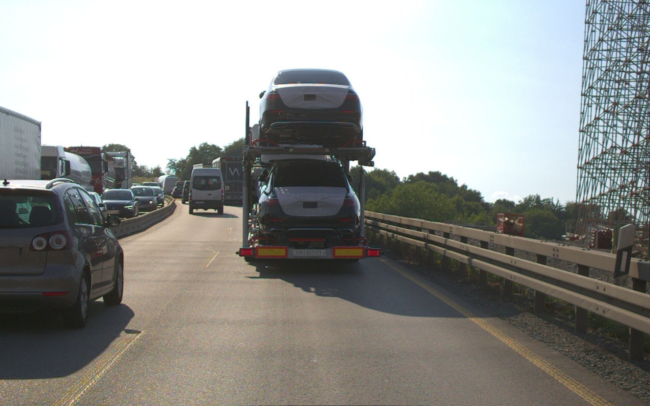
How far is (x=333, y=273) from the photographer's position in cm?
2109

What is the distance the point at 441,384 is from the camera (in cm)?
897

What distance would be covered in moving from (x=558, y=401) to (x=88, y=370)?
3821 mm

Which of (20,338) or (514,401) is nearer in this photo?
(514,401)

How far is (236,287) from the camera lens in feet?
59.0

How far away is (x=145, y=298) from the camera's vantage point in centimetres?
1576

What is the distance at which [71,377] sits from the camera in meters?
9.08

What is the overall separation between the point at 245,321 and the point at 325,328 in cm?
106

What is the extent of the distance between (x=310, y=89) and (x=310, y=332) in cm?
864

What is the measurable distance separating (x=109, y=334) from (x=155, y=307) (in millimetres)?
2780

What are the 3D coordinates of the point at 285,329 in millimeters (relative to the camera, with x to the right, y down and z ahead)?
(-408, 1399, 12551)

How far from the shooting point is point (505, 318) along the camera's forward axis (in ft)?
45.2

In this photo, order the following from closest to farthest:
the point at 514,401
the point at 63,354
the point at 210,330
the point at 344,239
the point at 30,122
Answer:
the point at 514,401
the point at 63,354
the point at 210,330
the point at 344,239
the point at 30,122

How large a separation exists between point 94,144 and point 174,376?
189 ft

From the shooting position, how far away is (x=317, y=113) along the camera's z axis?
1984 centimetres

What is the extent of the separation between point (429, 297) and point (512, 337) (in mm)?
4482

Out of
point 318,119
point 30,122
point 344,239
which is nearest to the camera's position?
point 318,119

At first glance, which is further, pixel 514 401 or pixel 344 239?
pixel 344 239

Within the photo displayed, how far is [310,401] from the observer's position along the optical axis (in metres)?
8.30

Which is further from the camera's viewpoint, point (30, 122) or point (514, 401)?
point (30, 122)

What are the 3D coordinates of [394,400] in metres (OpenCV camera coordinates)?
(0.52, 1.45, 8.40)

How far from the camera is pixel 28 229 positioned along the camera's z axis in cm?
1119

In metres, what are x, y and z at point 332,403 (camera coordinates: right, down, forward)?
(0.07, 1.44, 8.20)
